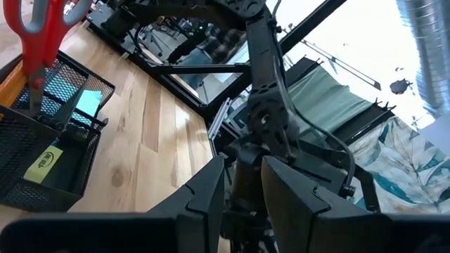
fingertip-to-scissors lateral offset:
162 millimeters left
the organizer at 27,135 distance (gripper tips):
166 millimeters
the scissors camera distance:
184 millimeters
